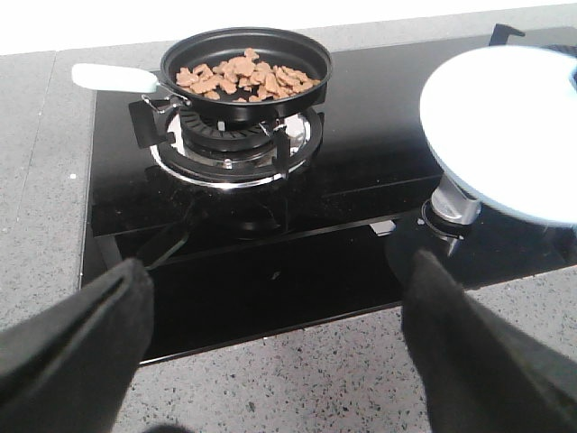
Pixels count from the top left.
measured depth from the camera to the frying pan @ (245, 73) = 42.6 centimeters
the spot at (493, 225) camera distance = 39.3 centimeters
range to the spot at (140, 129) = 42.4 centimeters
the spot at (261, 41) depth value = 49.0 centimeters
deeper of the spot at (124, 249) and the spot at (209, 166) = The spot at (209, 166)
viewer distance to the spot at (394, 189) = 42.4 centimeters
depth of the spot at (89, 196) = 41.4 centimeters
